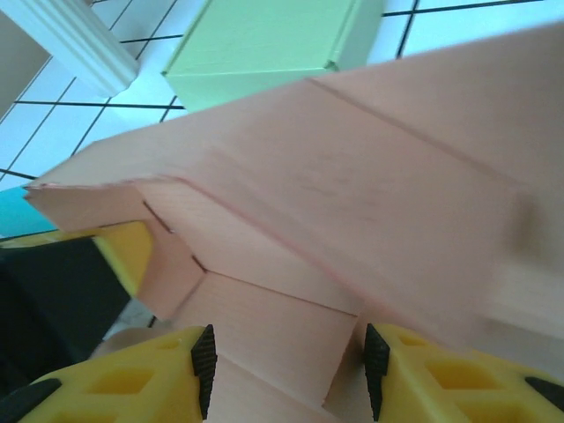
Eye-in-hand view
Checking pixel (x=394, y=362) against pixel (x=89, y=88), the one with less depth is pixel (x=394, y=362).
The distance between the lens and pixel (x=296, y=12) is 25 cm.
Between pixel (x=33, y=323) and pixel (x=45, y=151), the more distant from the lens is pixel (x=45, y=151).
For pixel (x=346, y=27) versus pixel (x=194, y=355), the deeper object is pixel (x=346, y=27).
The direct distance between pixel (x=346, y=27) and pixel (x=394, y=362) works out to 21 cm.
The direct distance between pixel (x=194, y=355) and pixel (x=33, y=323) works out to 10 cm.
